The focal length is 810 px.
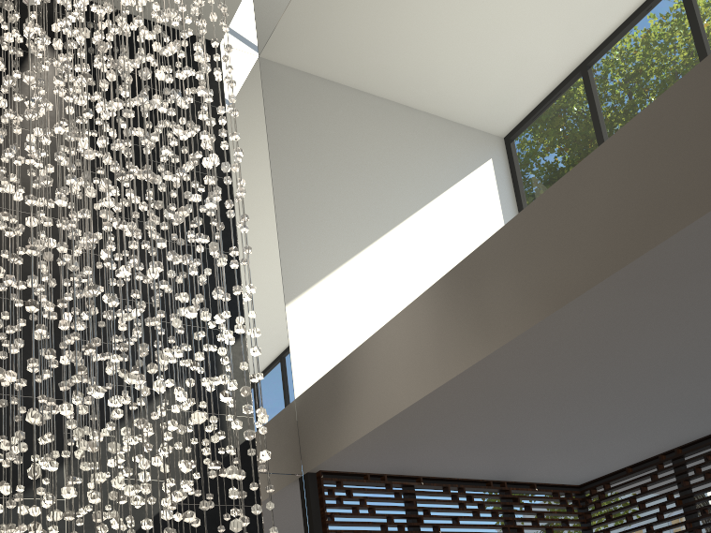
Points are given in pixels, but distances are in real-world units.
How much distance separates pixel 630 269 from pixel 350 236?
312cm

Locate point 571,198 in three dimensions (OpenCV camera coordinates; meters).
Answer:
(0.83, -0.24, 3.33)

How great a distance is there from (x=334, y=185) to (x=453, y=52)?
136cm

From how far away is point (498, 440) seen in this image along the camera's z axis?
4632mm

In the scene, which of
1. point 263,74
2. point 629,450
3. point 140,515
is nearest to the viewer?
point 140,515

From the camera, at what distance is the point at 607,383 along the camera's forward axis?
4.03 metres

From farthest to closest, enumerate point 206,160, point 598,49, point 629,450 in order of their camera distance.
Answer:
point 598,49 → point 629,450 → point 206,160

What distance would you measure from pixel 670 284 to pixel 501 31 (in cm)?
372

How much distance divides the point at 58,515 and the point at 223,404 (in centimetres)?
173

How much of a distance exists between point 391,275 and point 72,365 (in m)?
2.46

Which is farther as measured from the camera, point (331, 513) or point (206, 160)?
point (331, 513)

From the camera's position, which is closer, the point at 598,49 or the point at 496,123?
the point at 598,49

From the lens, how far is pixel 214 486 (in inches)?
175

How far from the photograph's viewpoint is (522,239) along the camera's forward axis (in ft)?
11.5

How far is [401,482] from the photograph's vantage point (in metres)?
4.99

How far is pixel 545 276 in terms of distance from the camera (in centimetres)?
335

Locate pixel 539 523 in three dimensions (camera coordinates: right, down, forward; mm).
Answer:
(1289, 1742, 5423)

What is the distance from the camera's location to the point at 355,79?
669 centimetres

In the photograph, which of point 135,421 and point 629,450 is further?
point 629,450

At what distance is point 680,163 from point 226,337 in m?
1.78

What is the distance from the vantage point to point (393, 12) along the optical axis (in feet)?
20.4

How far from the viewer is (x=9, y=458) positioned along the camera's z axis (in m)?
2.63

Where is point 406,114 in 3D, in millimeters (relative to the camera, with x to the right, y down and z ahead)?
(392, -1142, 6947)
